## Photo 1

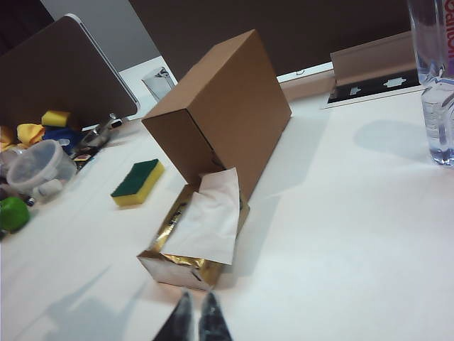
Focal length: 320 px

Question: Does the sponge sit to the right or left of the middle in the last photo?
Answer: left

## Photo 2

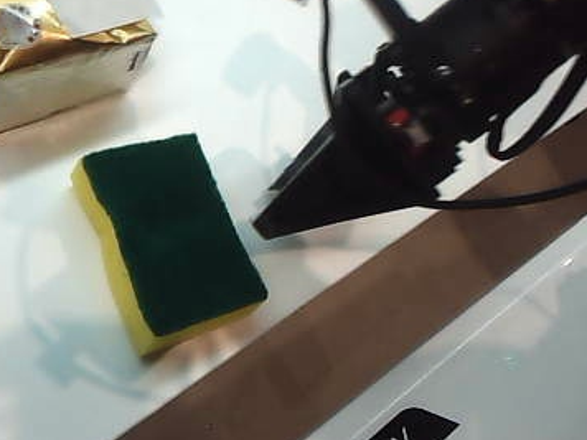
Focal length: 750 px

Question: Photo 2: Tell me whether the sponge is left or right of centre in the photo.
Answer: left

